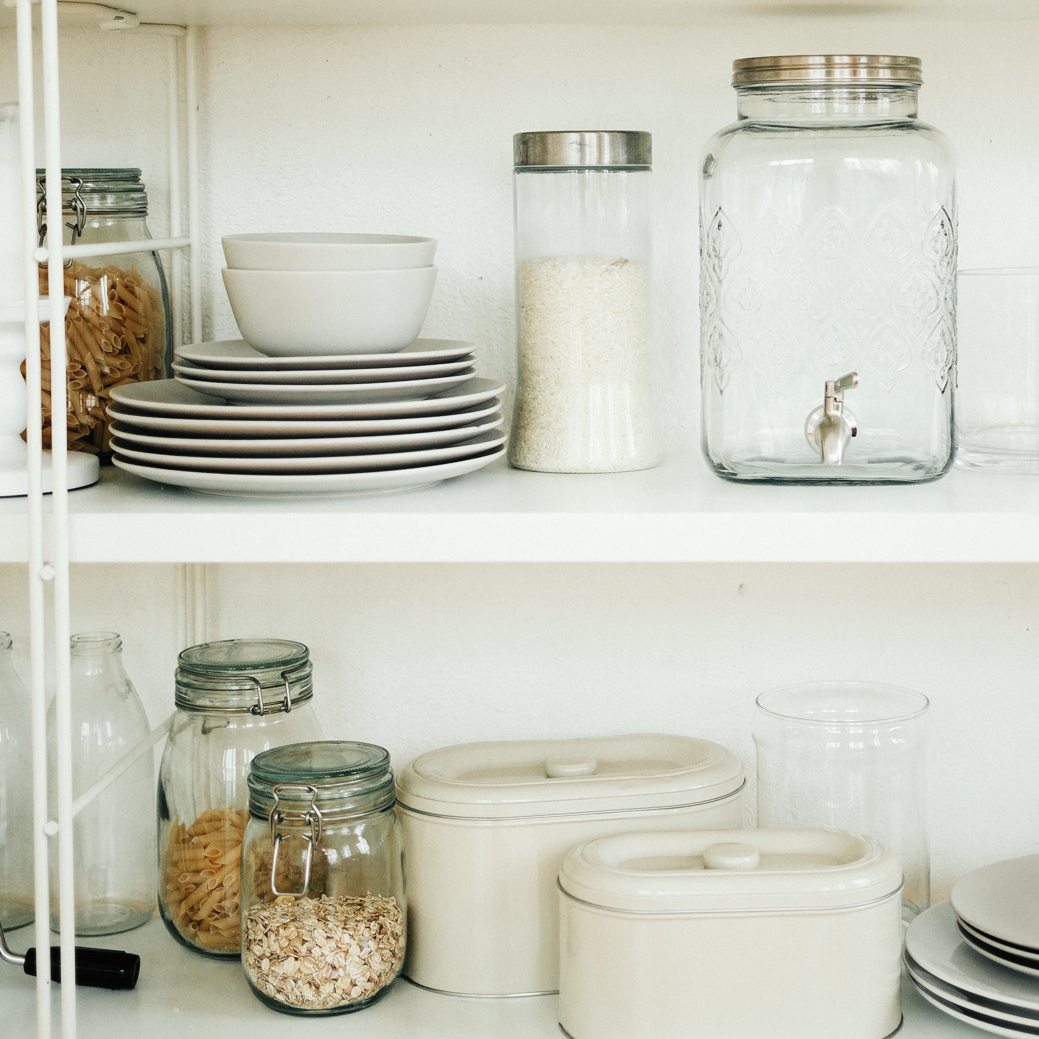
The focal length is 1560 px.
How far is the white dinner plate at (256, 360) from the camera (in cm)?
121.8
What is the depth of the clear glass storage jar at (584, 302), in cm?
129.8
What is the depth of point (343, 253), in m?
1.208
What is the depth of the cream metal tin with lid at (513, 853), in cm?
126.4
